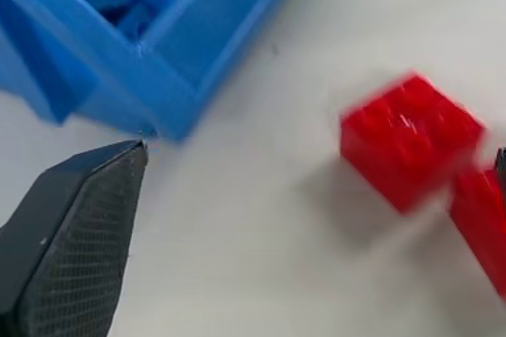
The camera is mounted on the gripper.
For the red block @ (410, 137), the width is 33 mm.
